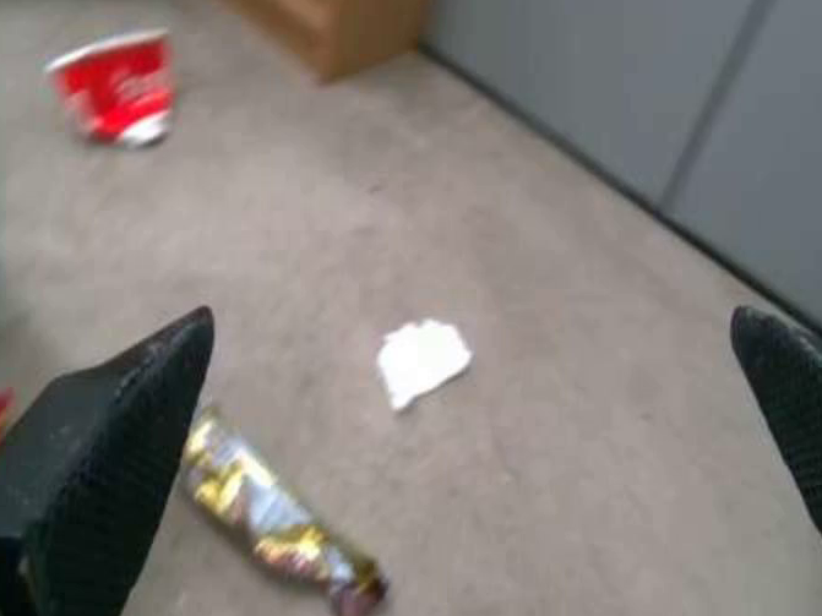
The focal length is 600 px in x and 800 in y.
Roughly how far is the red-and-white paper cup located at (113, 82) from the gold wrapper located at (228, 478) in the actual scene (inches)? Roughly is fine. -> ~18 inches
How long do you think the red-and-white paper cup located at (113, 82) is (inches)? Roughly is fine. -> ~5 inches
